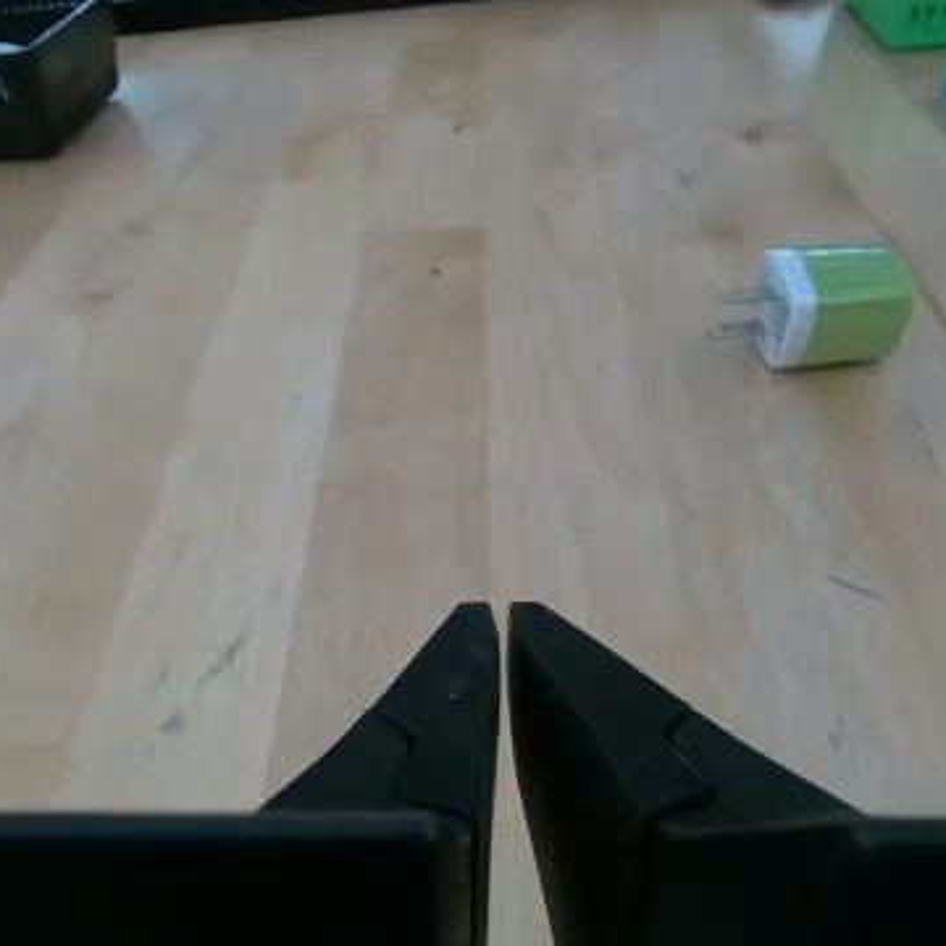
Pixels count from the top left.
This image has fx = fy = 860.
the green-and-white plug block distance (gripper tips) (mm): 167
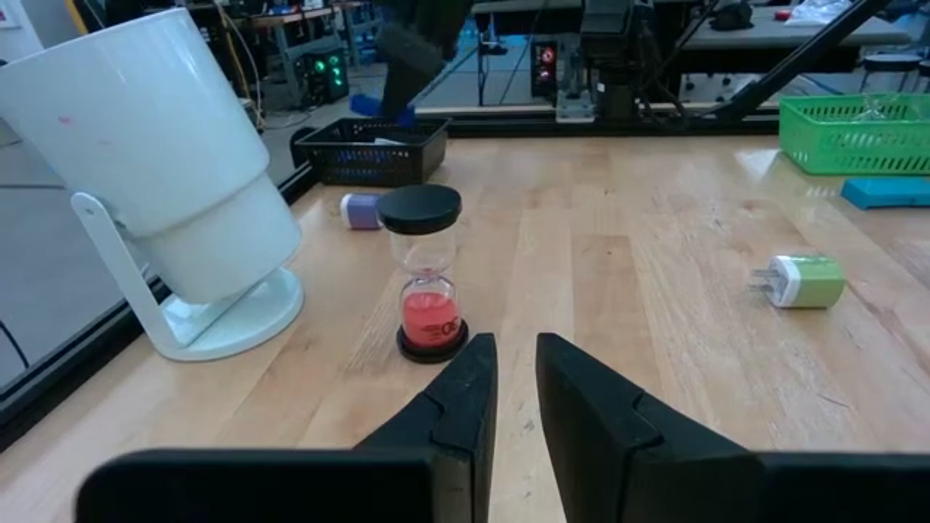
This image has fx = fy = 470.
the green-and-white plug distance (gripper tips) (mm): 262
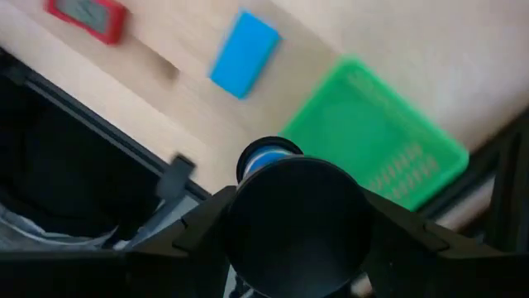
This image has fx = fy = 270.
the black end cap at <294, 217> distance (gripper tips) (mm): 25
